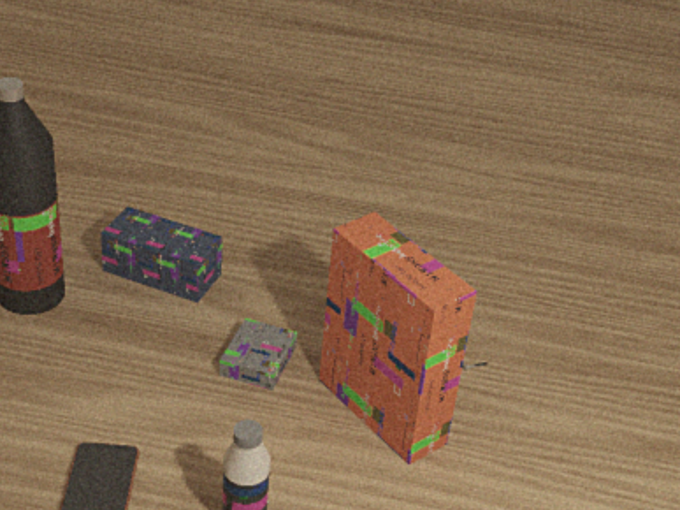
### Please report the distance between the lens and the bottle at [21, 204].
1.46m.

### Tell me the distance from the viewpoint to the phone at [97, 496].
1.32m.

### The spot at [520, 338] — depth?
1.60m.

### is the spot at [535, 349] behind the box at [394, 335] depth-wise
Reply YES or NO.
YES.

